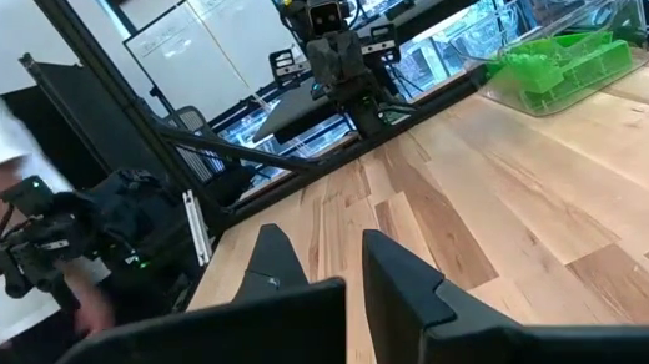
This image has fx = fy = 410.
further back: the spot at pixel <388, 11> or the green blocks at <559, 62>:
The spot at pixel <388, 11>.
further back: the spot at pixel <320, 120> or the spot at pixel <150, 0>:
The spot at pixel <150, 0>.
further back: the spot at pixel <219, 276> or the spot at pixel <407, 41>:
The spot at pixel <407, 41>.
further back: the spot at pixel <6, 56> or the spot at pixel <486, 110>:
The spot at pixel <6, 56>.
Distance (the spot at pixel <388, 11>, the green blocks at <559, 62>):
0.76 m.
